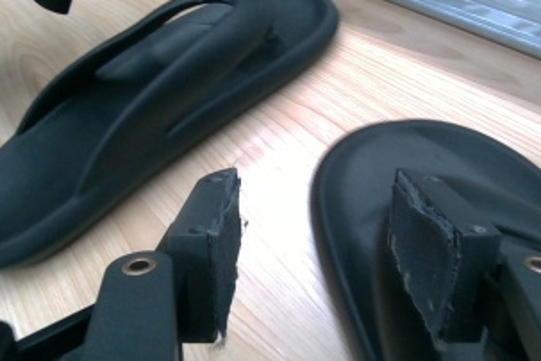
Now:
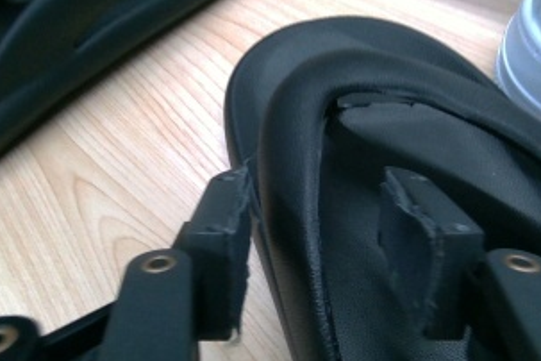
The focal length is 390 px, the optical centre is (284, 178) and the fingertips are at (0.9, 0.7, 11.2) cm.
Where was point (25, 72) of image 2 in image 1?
[122, 155]
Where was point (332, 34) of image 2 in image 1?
[413, 136]
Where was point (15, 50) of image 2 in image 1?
[116, 137]
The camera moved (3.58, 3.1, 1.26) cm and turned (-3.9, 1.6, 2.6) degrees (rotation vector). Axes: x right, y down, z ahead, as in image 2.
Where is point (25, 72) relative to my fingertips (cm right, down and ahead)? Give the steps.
Same point in image 1: (122, 155)
Lens distortion: small
Corrected for the turn = (122, 155) rotated by (3.9, -1.6, -2.6) degrees = (107, 136)
Shift in x = 107 - 25 = 82 px
Pixels from centre = 107 - 284 = -177 px
Depth = (focal length * move right - pixels from centre * move ahead) / shift = (390 * 3.58 - (-177) * 1.26) / 82 = (1396.2 - (-223.02)) / 82 = 1619.22 / 82 = 19.7 cm
Right of the camera ≈ -13.2 cm
Down from the camera ≈ -5.4 cm
From the fingertips = (right, down, depth) - fingertips = (-13.2, -5.4, 19.7) - (0.9, 0.7, 11.2) = (-14.1, -6.1, 8.5) cm
Between the fingers? no
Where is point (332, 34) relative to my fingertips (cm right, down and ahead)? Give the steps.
Same point in image 1: (413, 136)
Lens distortion: small
Corrected for the turn = (413, 136) rotated by (3.9, -1.6, -2.6) degrees = (400, 104)
Shift in y = 104 - 34 = 70 px
Pixels from centre = 104 - 178 = -74 px
Depth = (focal length * move down - pixels from centre * move ahead) / shift = (390 * 3.1 - (-74) * 1.26) / 70 = (1209 - (-93.24)) / 70 = 1302.24 / 70 = 18.6 cm
Right of the camera = (x - centre x) * depth / focal length = (332 - 284) * 18.6 / 390 = 2.3 cm
Down from the camera = (y - centre y) * depth / focal length = (34 - 178) * 18.6 / 390 = -6.9 cm
From the fingertips = (right, down, depth) - fingertips = (2.3, -6.9, 18.6) - (0.9, 0.7, 11.2) = (1.4, -7.6, 7.4) cm
Between the fingers? no
